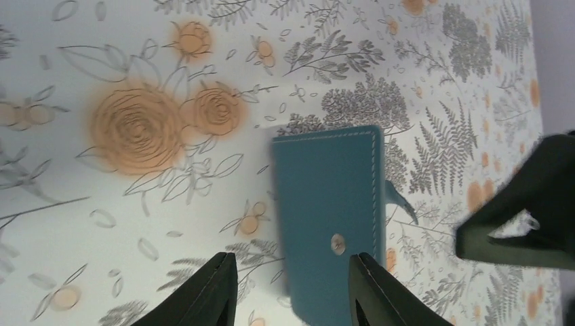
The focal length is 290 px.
To line up with the card holder at x=328, y=162, the gripper must shift right.
In the pointing direction, the distance still to close between the jaws and the card holder at x=328, y=162 is 0.049 meters.
